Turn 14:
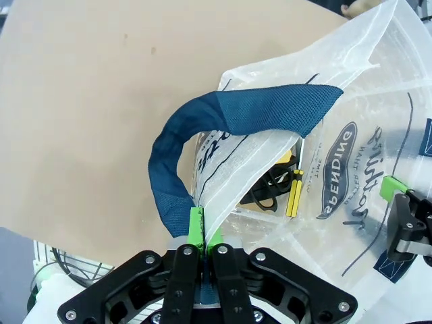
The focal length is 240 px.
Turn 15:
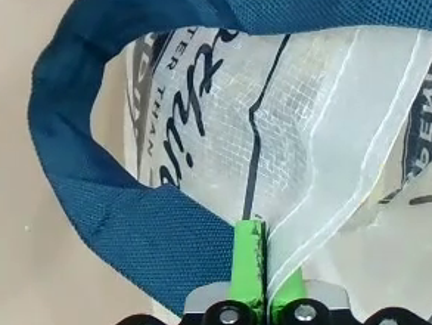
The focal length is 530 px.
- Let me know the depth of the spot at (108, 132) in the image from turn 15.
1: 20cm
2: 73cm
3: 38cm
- 3
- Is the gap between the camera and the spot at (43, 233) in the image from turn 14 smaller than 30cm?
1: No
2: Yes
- 1
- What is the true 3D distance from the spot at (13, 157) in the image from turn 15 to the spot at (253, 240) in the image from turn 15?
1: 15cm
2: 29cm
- 2
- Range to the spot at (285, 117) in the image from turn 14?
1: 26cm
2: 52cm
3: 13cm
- 3
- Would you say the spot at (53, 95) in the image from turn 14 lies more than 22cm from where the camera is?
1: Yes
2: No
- 1
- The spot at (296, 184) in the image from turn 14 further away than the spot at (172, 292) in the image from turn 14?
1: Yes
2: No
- 1
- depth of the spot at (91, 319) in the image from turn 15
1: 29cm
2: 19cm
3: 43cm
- 3
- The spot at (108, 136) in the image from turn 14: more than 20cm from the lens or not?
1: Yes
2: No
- 1
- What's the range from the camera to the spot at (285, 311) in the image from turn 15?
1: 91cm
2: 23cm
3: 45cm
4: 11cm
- 4
